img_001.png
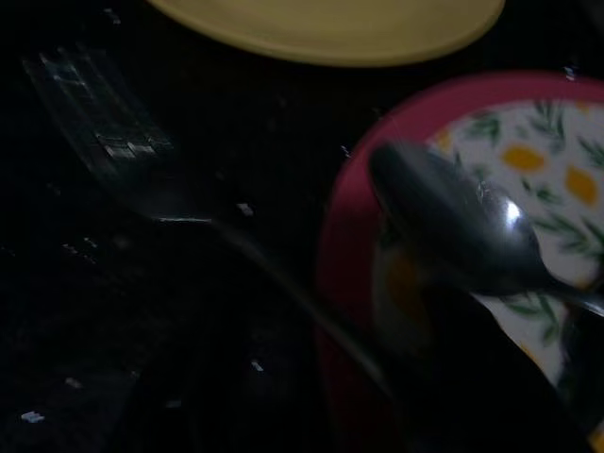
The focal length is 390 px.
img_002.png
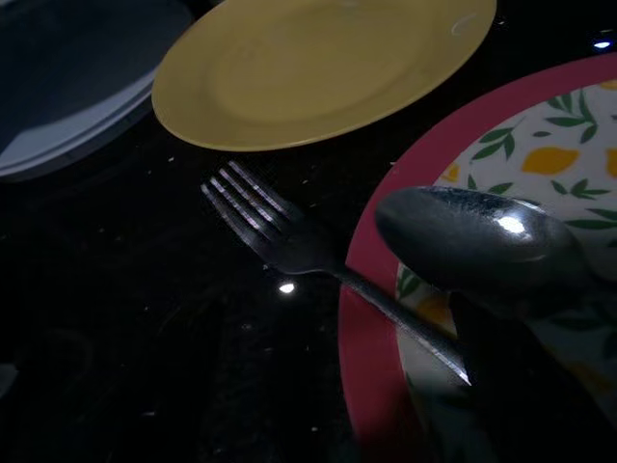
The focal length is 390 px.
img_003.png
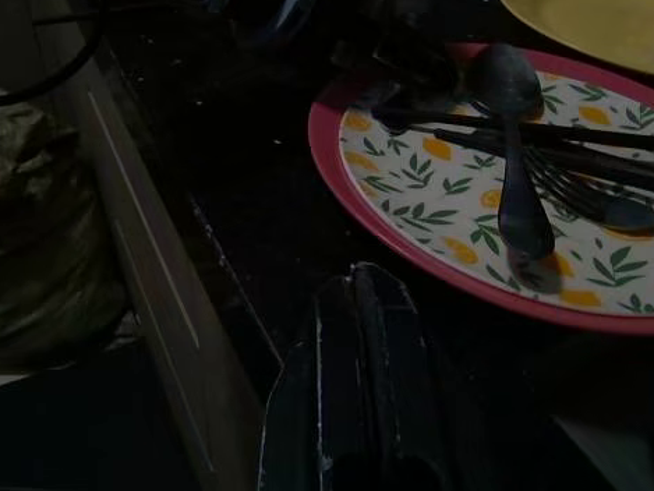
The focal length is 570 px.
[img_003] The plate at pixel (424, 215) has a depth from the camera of 9 inches.
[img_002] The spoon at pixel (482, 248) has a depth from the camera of 5 inches.
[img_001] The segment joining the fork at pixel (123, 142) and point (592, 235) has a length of 7 inches.
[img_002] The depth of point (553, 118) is 6 inches.
